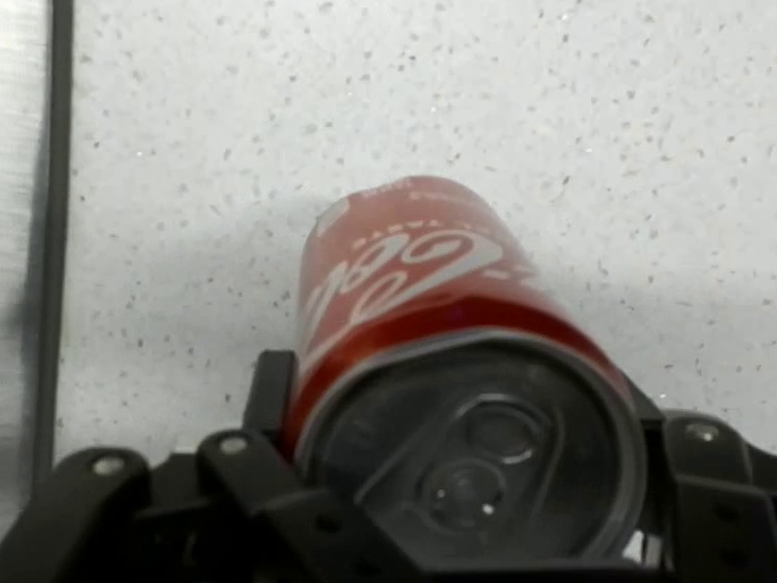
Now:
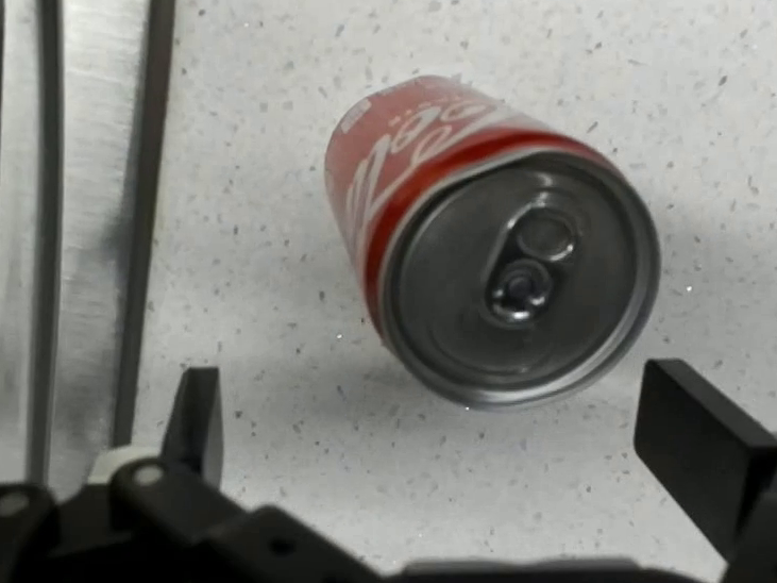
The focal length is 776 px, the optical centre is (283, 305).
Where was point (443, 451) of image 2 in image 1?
hidden
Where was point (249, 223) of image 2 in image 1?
[154, 336]
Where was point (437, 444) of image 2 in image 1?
hidden
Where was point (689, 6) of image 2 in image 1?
[531, 122]
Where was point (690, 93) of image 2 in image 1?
[541, 194]
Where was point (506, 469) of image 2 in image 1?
hidden
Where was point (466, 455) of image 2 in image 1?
hidden
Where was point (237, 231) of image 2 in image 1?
[143, 344]
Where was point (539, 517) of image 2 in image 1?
hidden
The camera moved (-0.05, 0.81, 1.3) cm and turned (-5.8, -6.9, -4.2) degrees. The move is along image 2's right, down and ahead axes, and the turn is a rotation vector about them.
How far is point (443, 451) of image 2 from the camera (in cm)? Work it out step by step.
Match in image 1: hidden, so can't triangulate
Estimated depth ≈ 28.5 cm
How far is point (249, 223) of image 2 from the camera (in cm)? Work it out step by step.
Match in image 1: (154, 336)
Lens distortion: small
Corrected for the turn = (154, 336) rotated by (5.8, 6.9, 4.2) degrees = (249, 251)
Parallax in y = 251 - 223 = 28 px
Pixels from centre = 251 - 305 = -54 px
Depth = (focal length * move down - pixels from centre * move ahead) / parallax = (776 * 0.81 - (-54) * 1.3) / 28 = (628.56 - (-70.2)) / 28 = 698.76 / 28 = 25.0 cm
